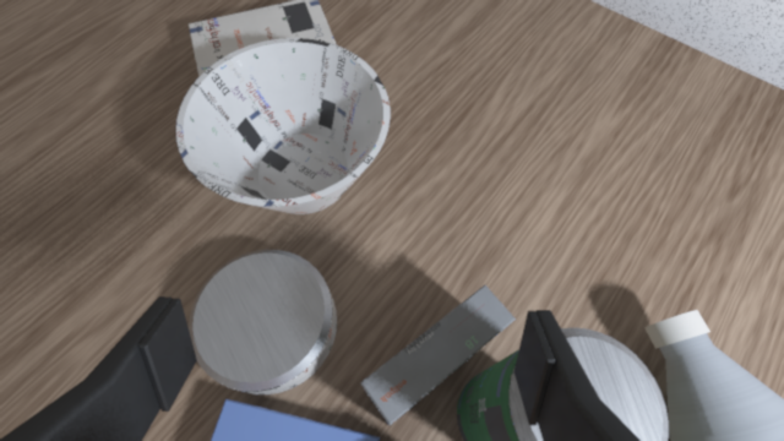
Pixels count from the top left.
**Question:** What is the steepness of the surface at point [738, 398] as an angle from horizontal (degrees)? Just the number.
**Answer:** 28

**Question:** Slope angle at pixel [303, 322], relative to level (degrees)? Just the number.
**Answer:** 0

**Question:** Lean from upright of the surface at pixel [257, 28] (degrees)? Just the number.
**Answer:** 90

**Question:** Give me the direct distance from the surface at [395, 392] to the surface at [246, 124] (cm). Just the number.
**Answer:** 22.0

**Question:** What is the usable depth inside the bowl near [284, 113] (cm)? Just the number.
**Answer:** 6.6

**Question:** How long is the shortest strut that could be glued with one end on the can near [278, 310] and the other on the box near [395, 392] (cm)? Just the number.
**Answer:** 3.2

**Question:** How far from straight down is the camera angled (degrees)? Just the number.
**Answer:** 26

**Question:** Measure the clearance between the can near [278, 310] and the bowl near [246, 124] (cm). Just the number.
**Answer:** 2.6

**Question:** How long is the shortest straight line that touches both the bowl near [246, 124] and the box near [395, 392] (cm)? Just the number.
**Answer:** 9.4

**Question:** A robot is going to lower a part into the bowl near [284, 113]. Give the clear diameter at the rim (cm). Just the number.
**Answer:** 12.7

